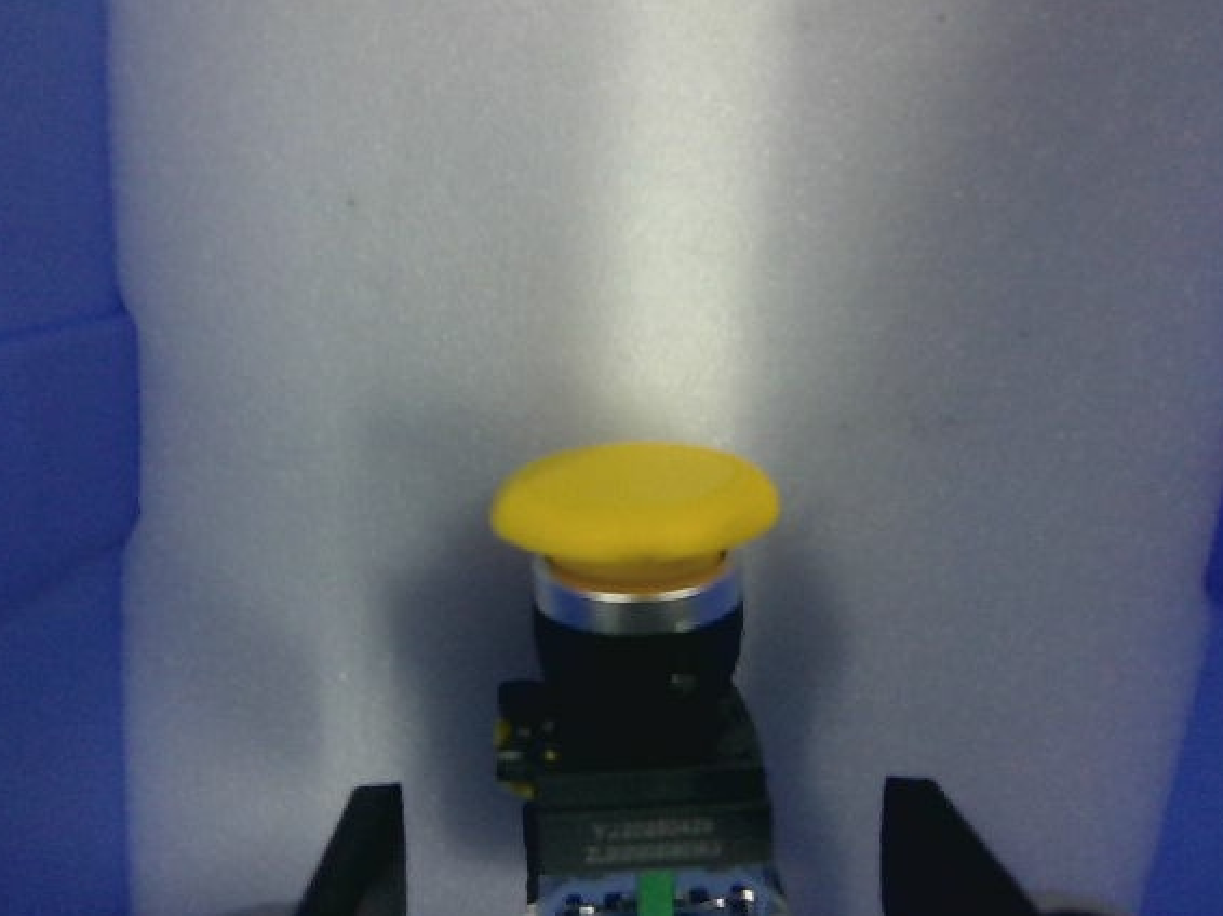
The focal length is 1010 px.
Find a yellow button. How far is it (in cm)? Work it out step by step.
Pixel: (640, 515)
Edge pixels: (491, 516), (776, 516)
Apparent size = 776 - 491 = 285 px
Actual size ≈ 4.0 cm
Distance = focal length * actual size / apparent size = 1010 * 4.0 / 285 = 14.2 cm
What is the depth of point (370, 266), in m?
0.15
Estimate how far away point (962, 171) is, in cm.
15.0
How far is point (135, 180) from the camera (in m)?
0.15
